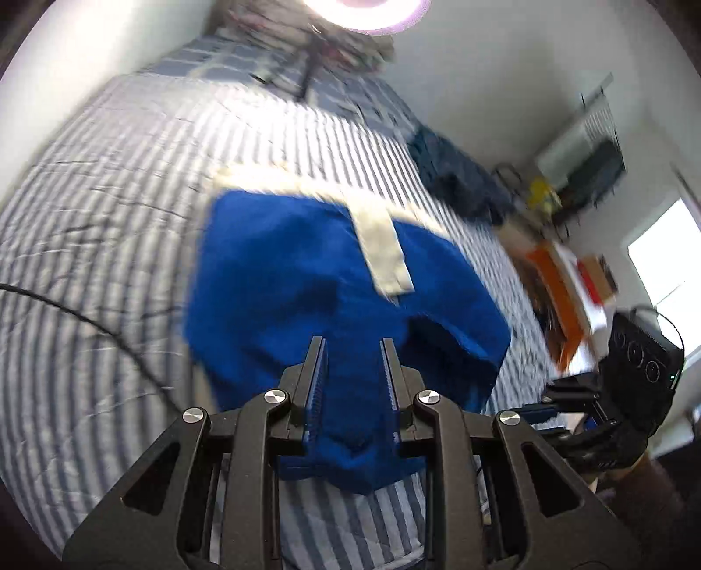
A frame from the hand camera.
Operator: I'd like the distance from the camera to the surface at (562, 186). Use cm.
Robot: The surface at (562, 186) sits about 210.6 cm away.
Operator: How far is the surface at (270, 159) to the surface at (224, 165) in cm?
Robot: Close to 7.3 cm.
Operator: The surface at (270, 159) or the surface at (531, 170): which one is nearer the camera?
Robot: I'd say the surface at (270, 159).
Operator: Next, the distance between the surface at (498, 459) and the surface at (375, 168). Use cm.
Robot: approx 53.1 cm
Operator: Estimate depth: the surface at (375, 168). Use cm.
Robot: The depth is 51.1 cm.
Operator: Tell me how far into the scene the surface at (498, 459) sits, measured from the camera. Use cm.
Robot: Approximately 5.4 cm.
Operator: What's the spatial distance between the surface at (531, 170) and the surface at (562, 186) in cm?
Robot: They're about 62.5 cm apart.
